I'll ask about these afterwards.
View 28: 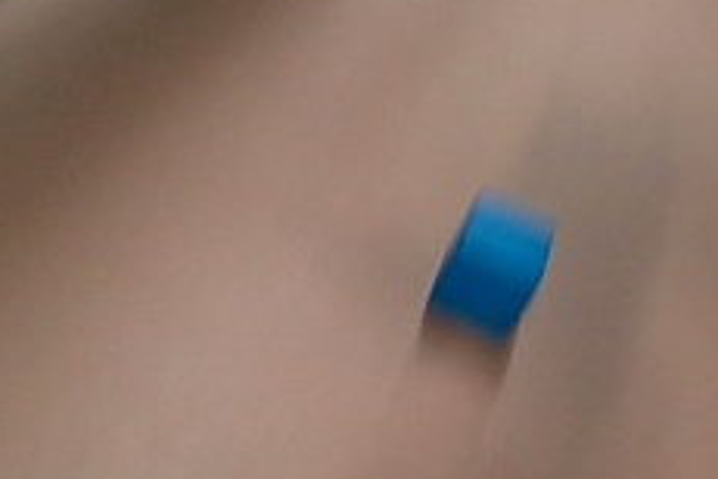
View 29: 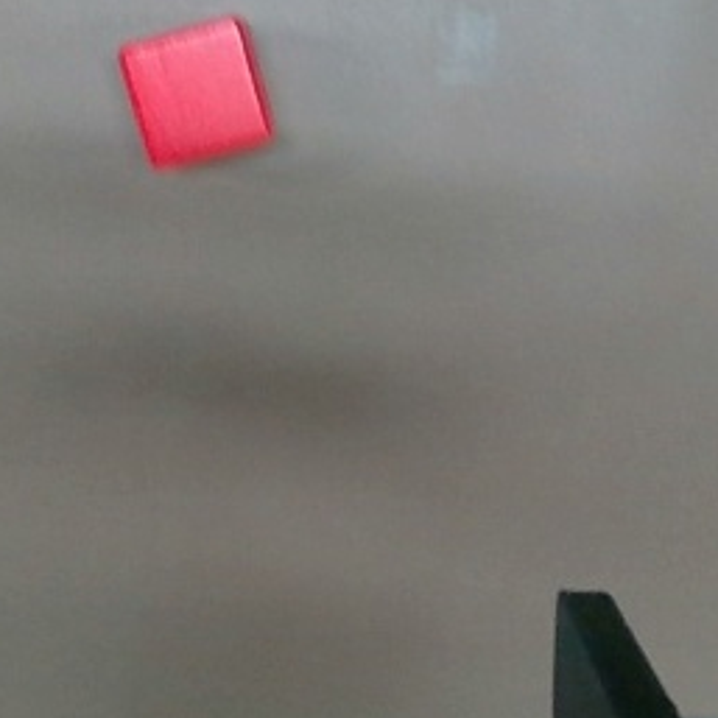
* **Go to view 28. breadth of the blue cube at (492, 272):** 5.0 cm
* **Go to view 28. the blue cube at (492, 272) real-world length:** 7.1 cm
